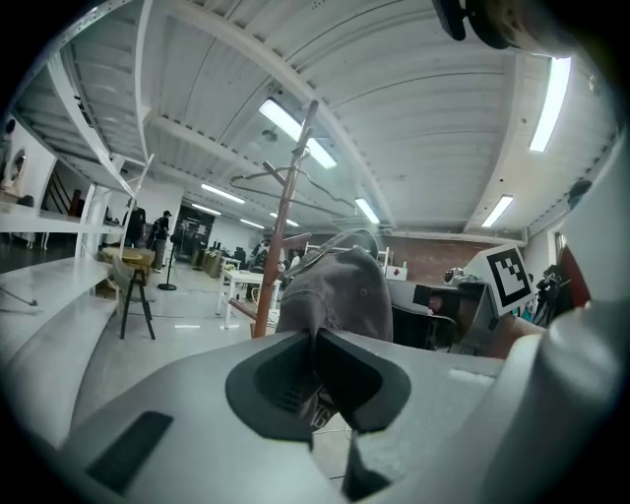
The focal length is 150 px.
- Tell me the distance from the viewpoint to the point at x=204, y=307. (in m) Reply in plain English.
- Relative to the camera, the point at x=204, y=307 sits at a depth of 2.2 m.
- Tell me the distance from the viewpoint to the coat rack at pixel x=280, y=221. (in m) Reply in plain English.
- Relative to the camera, the coat rack at pixel x=280, y=221 sits at a depth of 0.4 m.
- Tell me the distance from the viewpoint to the point at x=260, y=162. (in m) Reply in plain English.
- Relative to the camera, the point at x=260, y=162 sits at a depth of 2.8 m.
- Tell me the distance from the viewpoint to the point at x=231, y=272. (in m) Reply in plain English.
- Relative to the camera, the point at x=231, y=272 sits at a depth of 2.1 m.
- Tell me the distance from the viewpoint to the point at x=350, y=178. (in m) Reply in plain English.
- Relative to the camera, the point at x=350, y=178 sits at a depth of 2.8 m.
- Tell me the distance from the viewpoint to the point at x=430, y=220. (in m) Reply in plain English.
- Relative to the camera, the point at x=430, y=220 sits at a depth of 3.5 m.
